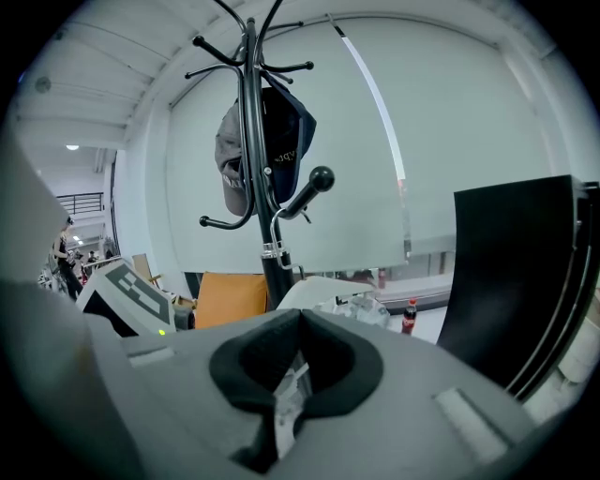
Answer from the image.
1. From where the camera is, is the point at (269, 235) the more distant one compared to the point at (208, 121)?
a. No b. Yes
a
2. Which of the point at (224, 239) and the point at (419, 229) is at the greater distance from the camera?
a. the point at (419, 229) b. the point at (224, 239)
b
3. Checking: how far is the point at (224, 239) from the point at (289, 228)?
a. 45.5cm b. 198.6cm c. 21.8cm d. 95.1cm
a
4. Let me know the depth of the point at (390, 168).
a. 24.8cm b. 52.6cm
b
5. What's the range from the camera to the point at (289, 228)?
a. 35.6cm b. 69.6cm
b
